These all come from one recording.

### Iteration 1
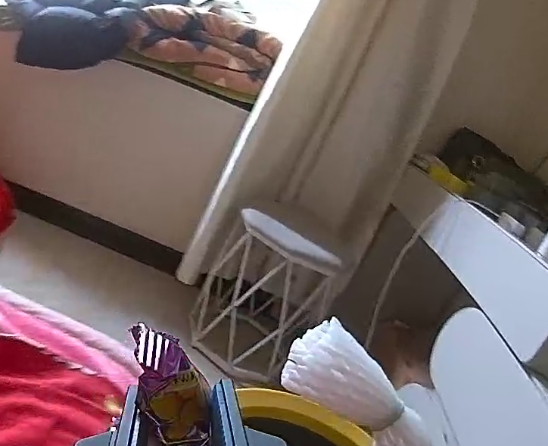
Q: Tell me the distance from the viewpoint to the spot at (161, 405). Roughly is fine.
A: Roughly 10 cm

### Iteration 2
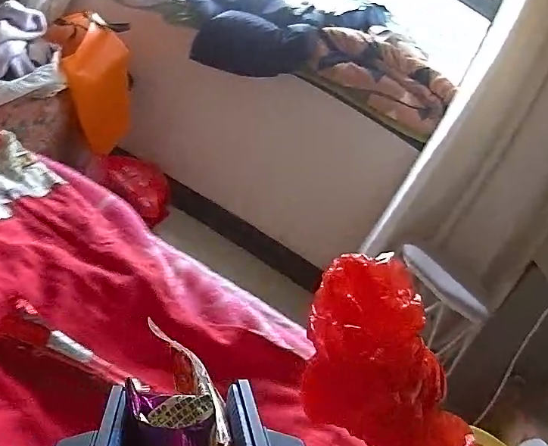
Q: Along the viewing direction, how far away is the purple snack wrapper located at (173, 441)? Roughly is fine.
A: Roughly 9 cm

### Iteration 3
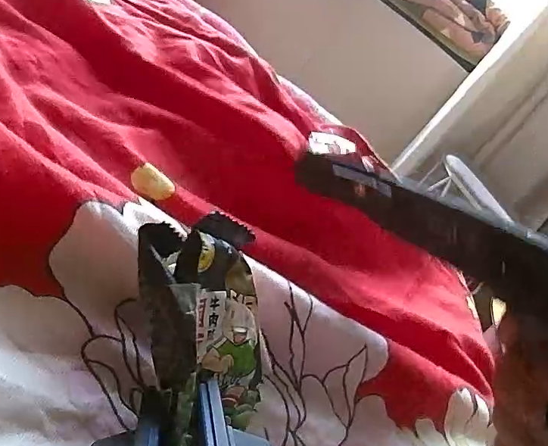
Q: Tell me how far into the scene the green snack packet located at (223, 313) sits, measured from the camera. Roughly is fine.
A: Roughly 12 cm
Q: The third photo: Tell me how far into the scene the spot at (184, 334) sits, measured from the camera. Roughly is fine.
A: Roughly 11 cm
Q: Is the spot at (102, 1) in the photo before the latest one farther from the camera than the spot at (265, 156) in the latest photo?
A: Yes
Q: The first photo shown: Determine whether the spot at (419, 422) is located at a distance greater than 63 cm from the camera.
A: No
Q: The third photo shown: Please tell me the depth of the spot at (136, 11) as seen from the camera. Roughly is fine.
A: Roughly 36 cm
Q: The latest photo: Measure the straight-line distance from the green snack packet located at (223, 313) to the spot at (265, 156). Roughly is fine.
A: Roughly 14 cm
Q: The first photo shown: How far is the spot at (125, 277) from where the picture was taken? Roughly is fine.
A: Roughly 150 cm
